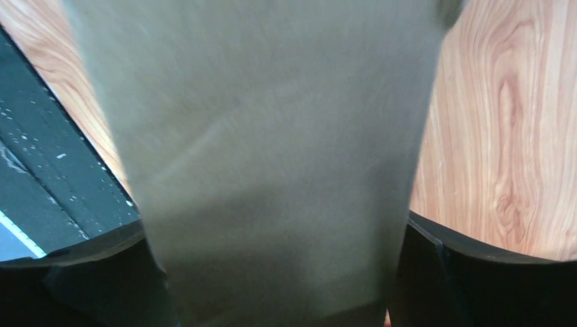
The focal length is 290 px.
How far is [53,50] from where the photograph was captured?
219 millimetres

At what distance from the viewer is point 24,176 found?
0.860 feet

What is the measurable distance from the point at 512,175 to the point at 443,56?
154 mm

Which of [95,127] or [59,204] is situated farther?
[59,204]

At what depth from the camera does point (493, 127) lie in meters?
0.264

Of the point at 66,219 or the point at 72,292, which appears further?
the point at 66,219

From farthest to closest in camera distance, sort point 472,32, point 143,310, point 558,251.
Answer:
point 558,251 > point 472,32 > point 143,310

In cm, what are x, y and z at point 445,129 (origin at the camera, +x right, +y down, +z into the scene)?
(14.5, -2.9, 26.4)

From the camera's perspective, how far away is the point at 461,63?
9.28 inches

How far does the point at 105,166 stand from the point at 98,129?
0.120ft

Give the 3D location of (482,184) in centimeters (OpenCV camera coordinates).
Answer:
(20.2, 2.4, 29.6)

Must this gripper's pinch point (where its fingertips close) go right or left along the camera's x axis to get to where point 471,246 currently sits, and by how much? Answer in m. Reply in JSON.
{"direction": "right", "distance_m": 0.055}

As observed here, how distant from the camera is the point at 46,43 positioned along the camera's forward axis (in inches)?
8.51

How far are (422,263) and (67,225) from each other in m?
0.335

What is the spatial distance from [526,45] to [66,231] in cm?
45.2

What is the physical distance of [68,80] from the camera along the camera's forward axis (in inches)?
9.05

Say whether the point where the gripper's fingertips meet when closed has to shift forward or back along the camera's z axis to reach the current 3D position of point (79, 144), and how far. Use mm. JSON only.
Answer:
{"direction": "forward", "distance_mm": 106}

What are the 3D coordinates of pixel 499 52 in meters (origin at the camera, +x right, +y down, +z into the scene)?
(0.172, -0.088, 0.232)

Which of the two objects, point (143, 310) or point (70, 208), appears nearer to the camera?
point (143, 310)

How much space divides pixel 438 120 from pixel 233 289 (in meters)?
0.241

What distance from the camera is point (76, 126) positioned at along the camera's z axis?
249 mm

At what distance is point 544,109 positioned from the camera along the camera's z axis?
0.258m

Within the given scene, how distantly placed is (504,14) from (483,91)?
0.194ft

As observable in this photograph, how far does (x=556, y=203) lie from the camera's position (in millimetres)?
311

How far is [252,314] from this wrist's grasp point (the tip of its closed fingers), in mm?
68

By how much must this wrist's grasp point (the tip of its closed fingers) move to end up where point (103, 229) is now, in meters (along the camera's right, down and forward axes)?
(-0.183, 0.052, 0.151)

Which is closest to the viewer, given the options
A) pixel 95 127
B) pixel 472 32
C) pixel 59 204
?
pixel 472 32
